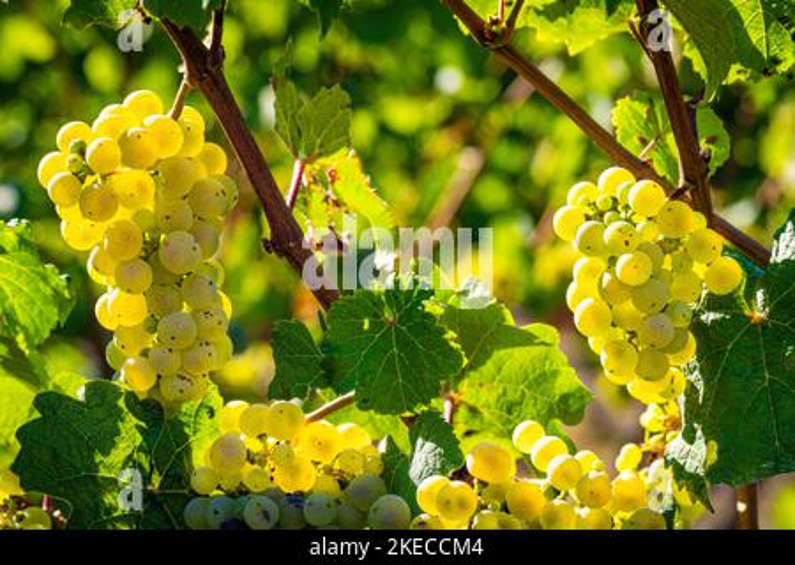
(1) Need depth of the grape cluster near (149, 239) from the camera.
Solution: 743 millimeters
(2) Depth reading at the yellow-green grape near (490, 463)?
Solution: 705 millimeters
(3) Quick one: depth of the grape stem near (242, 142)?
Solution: 757 millimeters
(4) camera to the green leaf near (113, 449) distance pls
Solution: 746 millimeters
